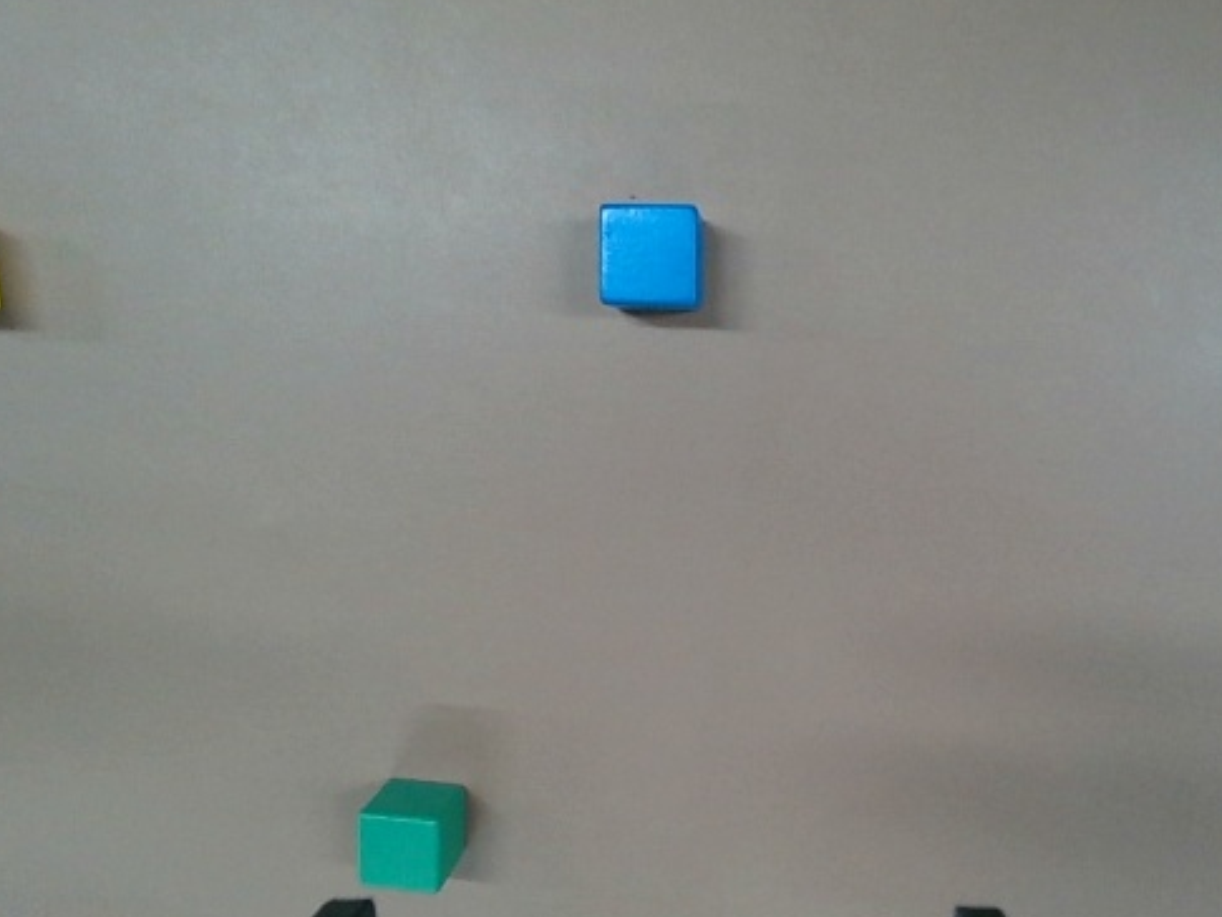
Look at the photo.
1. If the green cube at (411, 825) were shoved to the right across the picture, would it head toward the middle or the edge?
the middle
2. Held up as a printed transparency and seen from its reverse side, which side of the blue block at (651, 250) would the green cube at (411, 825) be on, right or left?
right
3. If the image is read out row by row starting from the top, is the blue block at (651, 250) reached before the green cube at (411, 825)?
yes
